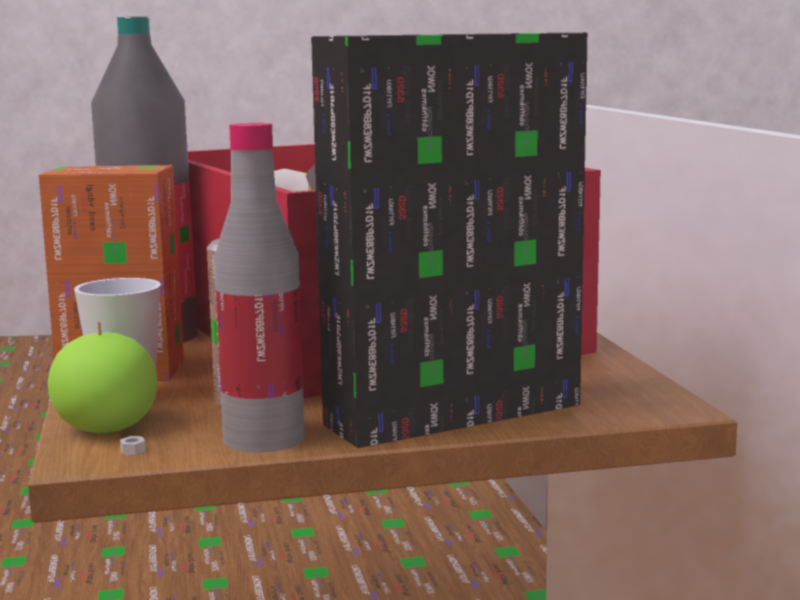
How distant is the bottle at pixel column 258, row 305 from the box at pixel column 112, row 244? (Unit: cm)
23.4

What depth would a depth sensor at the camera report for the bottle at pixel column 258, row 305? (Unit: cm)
81.3

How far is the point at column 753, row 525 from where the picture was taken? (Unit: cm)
121.8

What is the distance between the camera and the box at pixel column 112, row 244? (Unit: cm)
98.9

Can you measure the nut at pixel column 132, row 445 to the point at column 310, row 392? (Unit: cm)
17.7

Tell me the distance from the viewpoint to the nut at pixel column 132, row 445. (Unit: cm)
83.2

